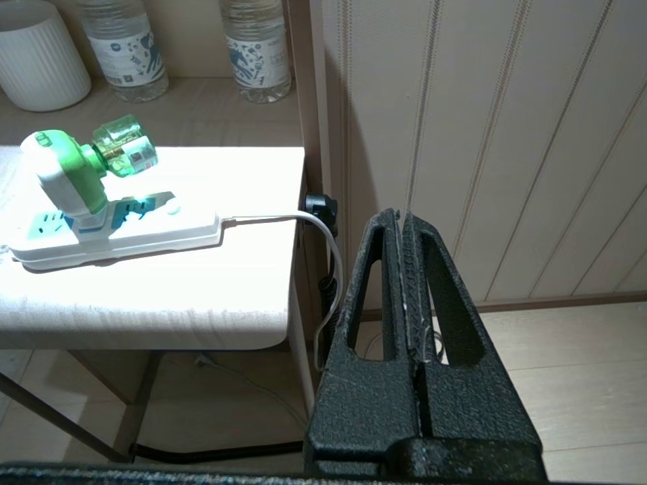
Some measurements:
- By how much does the camera's distance to the point at (556, 34) exceed its distance to the black plug at pixel (321, 204)?
- 0.156 m
- By how much does the camera's distance to the point at (209, 455) exceed its distance to the point at (571, 42)?
- 0.400 m
- By how much does the camera's distance to the point at (638, 127) exceed its distance to the point at (262, 87)?
- 0.190 m
- Is the separation between the point at (298, 432) and the camera under 2 m? Reply YES or NO.
- YES
- How far back from the lens is the point at (571, 240)?
- 0.999 m
- If you stretched a string from the black plug at pixel (321, 204) straight to the point at (571, 42), how long would it be?
- 0.496 m
- Could you tell me how far apart the point at (298, 432) and the point at (571, 240) really are?
- 0.802 m
- Any idea how far the point at (556, 34) is from the point at (638, 127)?
- 0.280 m
